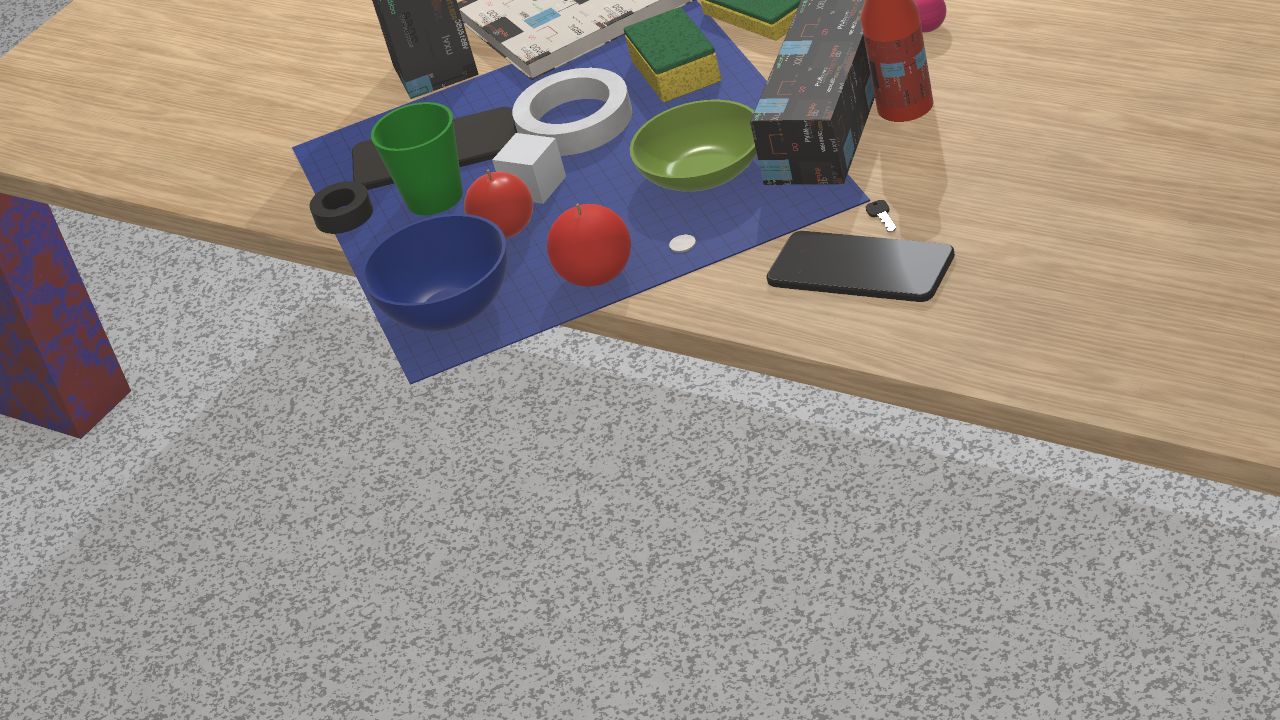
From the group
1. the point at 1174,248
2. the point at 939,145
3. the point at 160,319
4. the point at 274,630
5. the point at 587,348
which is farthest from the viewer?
the point at 160,319

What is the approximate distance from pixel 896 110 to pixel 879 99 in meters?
0.02

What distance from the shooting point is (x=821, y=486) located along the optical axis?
3034 millimetres

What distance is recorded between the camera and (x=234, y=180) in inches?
91.36

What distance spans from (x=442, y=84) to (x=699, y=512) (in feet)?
2.81

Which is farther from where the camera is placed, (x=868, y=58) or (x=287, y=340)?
(x=287, y=340)

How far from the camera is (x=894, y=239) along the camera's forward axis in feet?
6.60

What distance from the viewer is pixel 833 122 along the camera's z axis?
206.5 centimetres

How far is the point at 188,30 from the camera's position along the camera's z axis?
101.32 inches

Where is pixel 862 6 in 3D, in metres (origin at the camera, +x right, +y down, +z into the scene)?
(0.200, -0.317, 2.190)

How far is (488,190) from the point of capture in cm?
211.2

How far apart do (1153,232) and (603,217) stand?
449mm

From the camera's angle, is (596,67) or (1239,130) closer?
(1239,130)

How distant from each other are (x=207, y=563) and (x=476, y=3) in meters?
1.03

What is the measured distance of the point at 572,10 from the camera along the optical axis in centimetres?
239.4

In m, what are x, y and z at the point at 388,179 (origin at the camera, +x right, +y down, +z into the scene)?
(-0.232, -0.166, 2.249)

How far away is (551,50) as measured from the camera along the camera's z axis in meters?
2.34

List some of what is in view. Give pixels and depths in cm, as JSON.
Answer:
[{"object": "bowl", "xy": [695, 145], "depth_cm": 218.7}, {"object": "key", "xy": [881, 212], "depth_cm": 205.5}]
